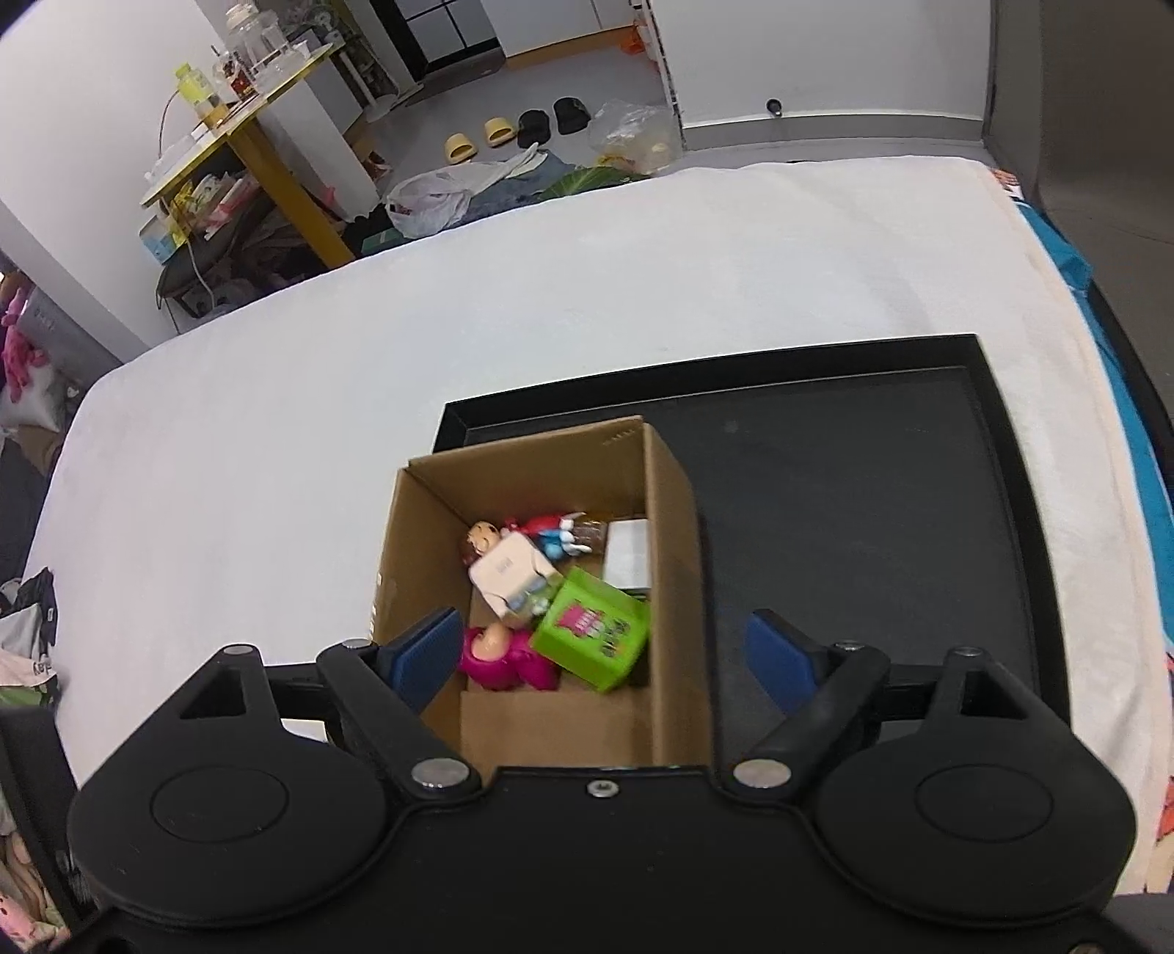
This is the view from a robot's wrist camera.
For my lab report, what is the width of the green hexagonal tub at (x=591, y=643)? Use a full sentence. The physical width of the green hexagonal tub at (x=591, y=643) comes out to 54 mm.
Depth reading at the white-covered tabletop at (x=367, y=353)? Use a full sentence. Looking through the camera, the white-covered tabletop at (x=367, y=353) is about 549 mm away.
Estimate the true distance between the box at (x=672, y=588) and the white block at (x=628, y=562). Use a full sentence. The white block at (x=628, y=562) lies at a distance from the box at (x=672, y=588) of about 52 mm.
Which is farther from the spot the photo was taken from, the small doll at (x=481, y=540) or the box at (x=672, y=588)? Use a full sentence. Between the small doll at (x=481, y=540) and the box at (x=672, y=588), the greater distance from the camera belongs to the small doll.
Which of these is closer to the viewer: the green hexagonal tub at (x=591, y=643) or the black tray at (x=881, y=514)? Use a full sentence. Between the green hexagonal tub at (x=591, y=643) and the black tray at (x=881, y=514), the one closer to the camera is the green hexagonal tub.
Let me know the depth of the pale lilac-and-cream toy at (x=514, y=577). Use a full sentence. The camera sees the pale lilac-and-cream toy at (x=514, y=577) at a depth of 303 mm.
